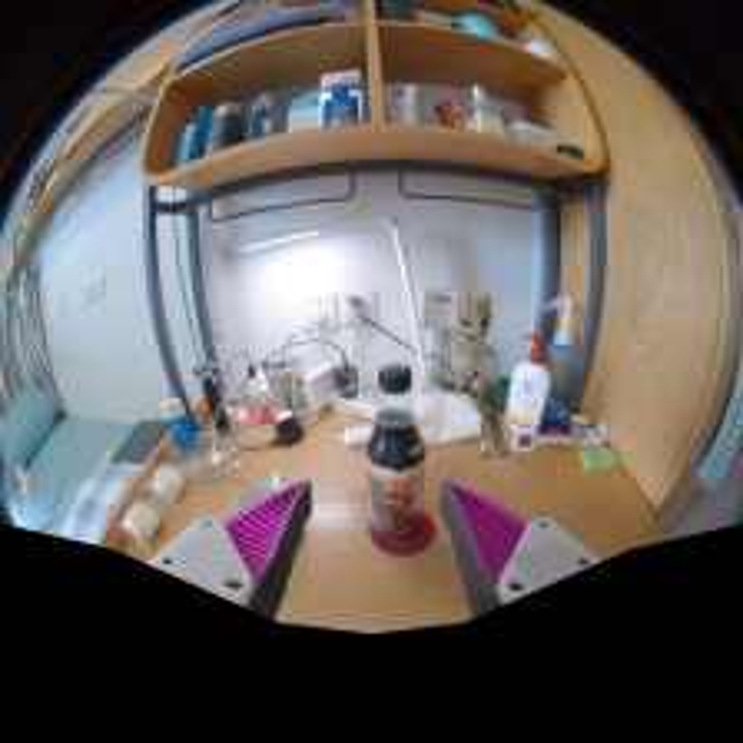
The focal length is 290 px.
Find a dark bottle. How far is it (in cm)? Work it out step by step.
Location: (396, 449)
Endpoints: (369, 451), (422, 451)
Apparent size = 422 - 369 = 53 px
Physical size ~ 5.2 cm
Distance from the camera = focal length * physical size / apparent size = 290 * 5.2 / 53 = 28.5 cm
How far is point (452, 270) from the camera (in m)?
0.64
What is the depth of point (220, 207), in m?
0.55
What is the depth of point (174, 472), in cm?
39.9
